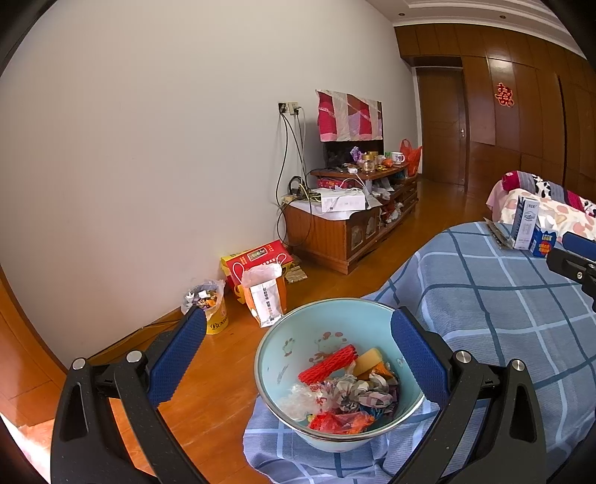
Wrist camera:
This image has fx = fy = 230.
(1) Compute the depth of the lined bin @ column 209, row 305 in camera coordinates. Use cm. A rough figure will do.
Solution: 100 cm
(2) Say the depth of pixel column 291, row 213. Use cm. A rough figure will do.
Solution: 149 cm
(3) How far away from the viewer does the red box @ column 257, row 260 sit? Use cm. A rough figure will do.
Solution: 120 cm
(4) Give the depth of the crumpled patterned cloth @ column 361, row 390 relative to the camera. Use cm. A rough figure will do.
Solution: 29 cm
(5) The paper bag @ column 266, row 295 — depth? Use cm. A rough figure will do.
Solution: 102 cm
(6) How far does the camera sit from pixel column 460, row 254? Use cm. A rough figure will do.
Solution: 39 cm
